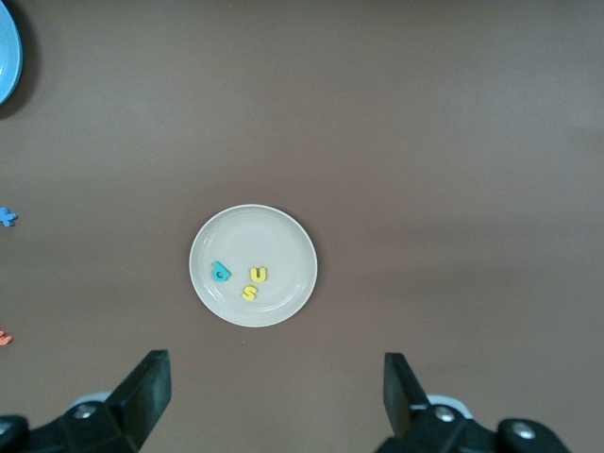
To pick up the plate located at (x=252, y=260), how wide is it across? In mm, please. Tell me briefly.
Approximately 197 millimeters.
